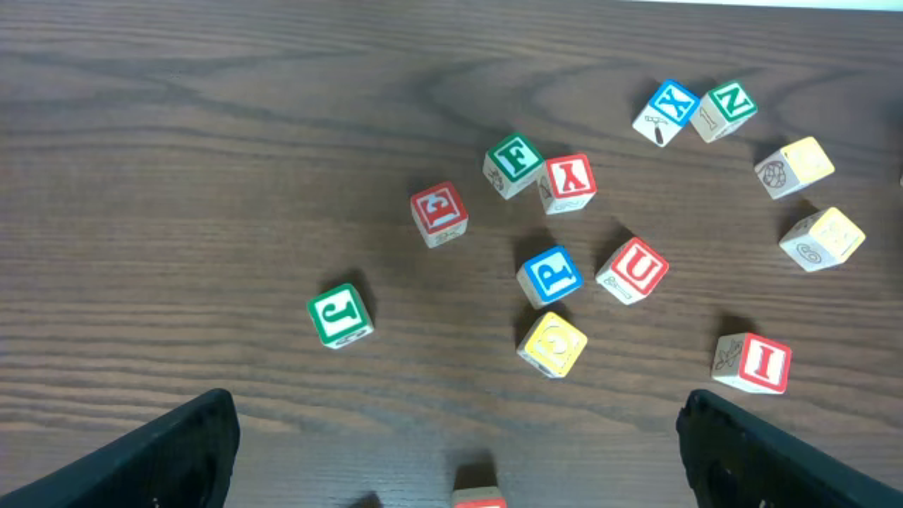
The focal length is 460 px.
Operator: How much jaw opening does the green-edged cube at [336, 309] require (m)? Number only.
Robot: 0.031
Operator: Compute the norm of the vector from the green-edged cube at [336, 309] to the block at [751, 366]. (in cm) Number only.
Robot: 26.1
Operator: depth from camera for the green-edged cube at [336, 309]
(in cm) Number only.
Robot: 28.4
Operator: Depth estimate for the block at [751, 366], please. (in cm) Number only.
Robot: 28.4
